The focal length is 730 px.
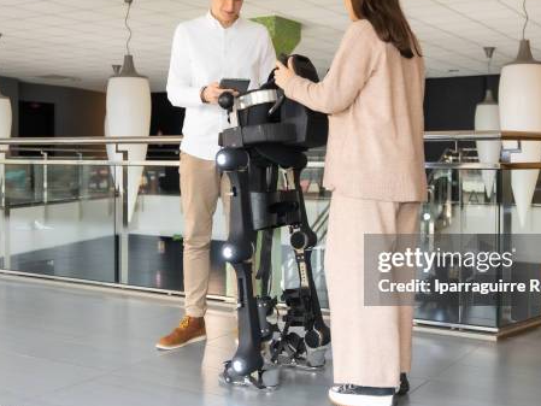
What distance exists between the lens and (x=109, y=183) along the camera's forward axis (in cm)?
486

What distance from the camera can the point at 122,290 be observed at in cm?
420

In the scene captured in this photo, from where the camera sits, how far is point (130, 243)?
463 cm

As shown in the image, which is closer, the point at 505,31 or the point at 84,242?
the point at 84,242

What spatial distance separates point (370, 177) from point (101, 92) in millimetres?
17361

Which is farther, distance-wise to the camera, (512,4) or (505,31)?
(505,31)

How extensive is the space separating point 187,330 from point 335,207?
3.49 ft

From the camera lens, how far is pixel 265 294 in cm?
281

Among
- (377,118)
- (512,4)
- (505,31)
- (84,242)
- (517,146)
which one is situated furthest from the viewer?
(505,31)

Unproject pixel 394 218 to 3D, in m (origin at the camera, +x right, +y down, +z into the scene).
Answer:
(0.38, 0.05, 2.24)

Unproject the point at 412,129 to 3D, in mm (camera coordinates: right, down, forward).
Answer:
(446, -231, 2274)

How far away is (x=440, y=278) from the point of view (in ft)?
11.2

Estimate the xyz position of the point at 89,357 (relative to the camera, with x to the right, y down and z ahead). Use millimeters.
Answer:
(-709, 605, 2911)

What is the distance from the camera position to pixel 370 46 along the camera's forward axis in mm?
2159

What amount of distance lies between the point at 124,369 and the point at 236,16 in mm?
1420

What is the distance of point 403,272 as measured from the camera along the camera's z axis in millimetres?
2309

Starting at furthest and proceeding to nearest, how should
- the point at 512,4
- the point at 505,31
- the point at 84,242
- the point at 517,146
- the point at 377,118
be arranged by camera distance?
the point at 505,31 > the point at 512,4 > the point at 84,242 > the point at 517,146 > the point at 377,118

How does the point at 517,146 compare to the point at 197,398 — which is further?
the point at 517,146

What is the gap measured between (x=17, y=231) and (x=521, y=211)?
3.52 m

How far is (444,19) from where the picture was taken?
8.10m

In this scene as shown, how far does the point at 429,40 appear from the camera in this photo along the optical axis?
959cm

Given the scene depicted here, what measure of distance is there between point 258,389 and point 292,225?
22.9 inches

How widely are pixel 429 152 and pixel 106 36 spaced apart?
7512mm
